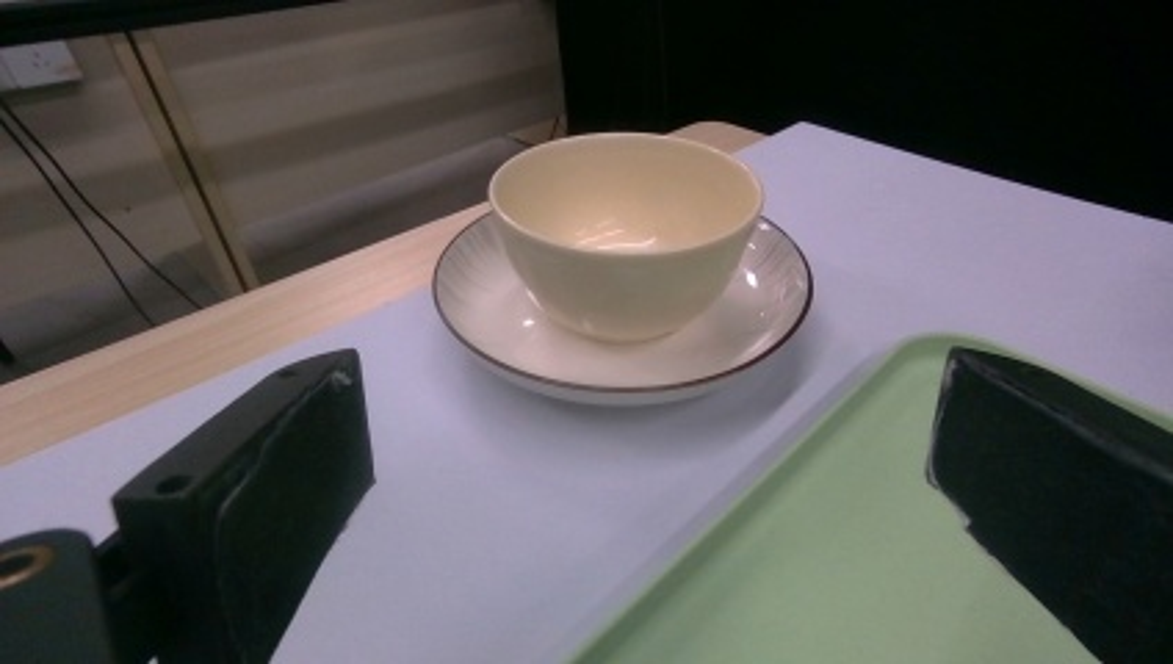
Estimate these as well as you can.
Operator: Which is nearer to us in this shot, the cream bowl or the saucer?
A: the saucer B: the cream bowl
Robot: A
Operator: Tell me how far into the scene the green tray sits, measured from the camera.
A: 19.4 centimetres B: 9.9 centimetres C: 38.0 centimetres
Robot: A
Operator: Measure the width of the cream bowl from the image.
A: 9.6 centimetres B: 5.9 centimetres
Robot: A
